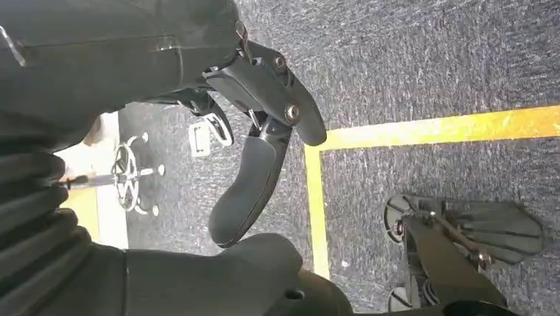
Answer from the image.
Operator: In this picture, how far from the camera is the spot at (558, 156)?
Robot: Around 43 centimetres
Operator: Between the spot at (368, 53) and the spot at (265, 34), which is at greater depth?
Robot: The spot at (265, 34)
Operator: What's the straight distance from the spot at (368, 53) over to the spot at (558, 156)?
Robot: Around 34 centimetres
